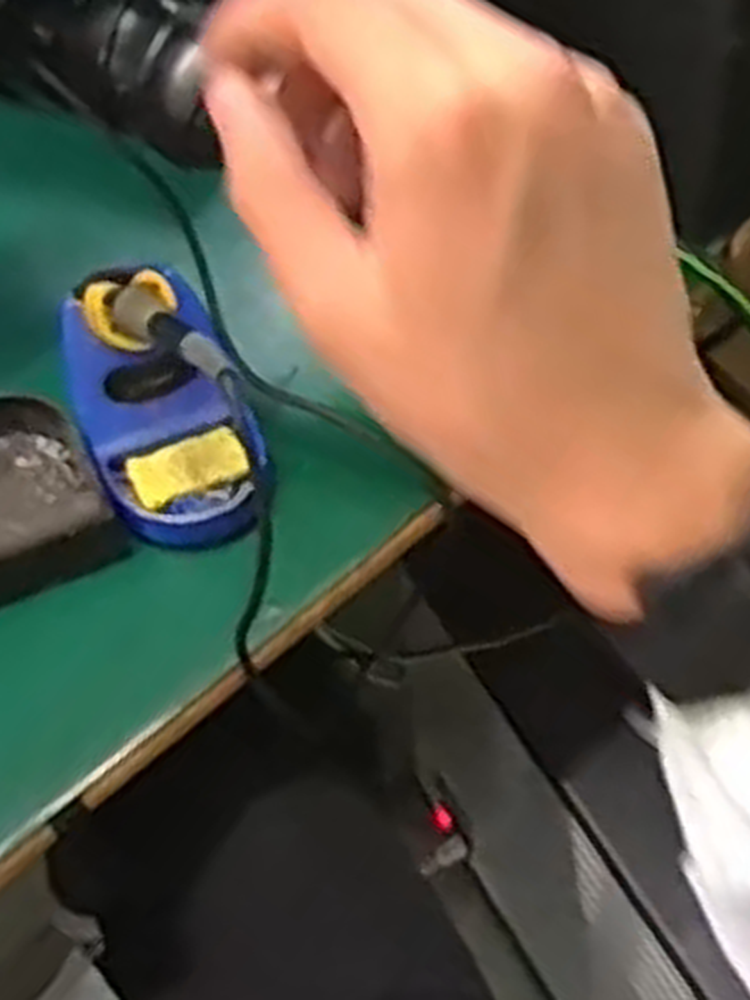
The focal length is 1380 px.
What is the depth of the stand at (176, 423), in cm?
64.7
